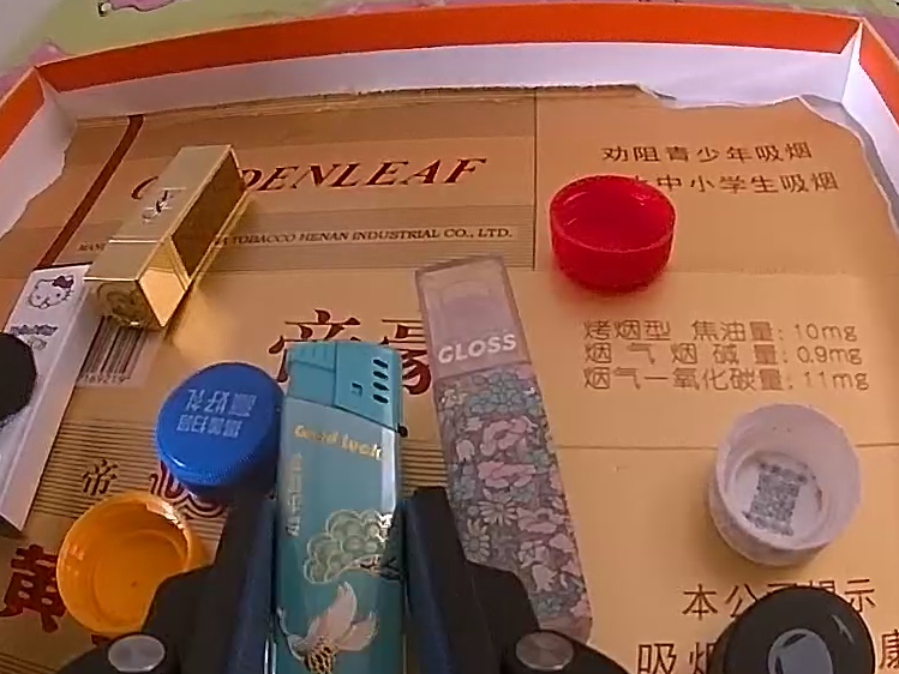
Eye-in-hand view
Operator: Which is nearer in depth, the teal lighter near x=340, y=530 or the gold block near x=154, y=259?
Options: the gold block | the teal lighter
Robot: the teal lighter
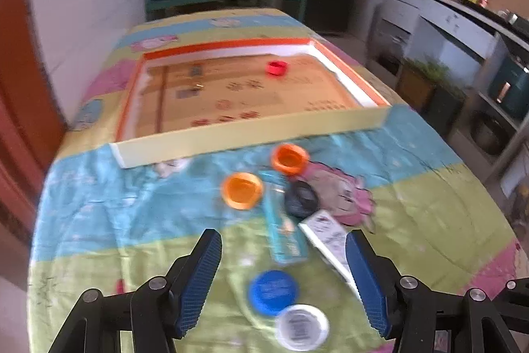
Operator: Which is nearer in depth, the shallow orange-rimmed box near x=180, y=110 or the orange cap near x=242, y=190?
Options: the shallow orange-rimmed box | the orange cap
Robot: the orange cap
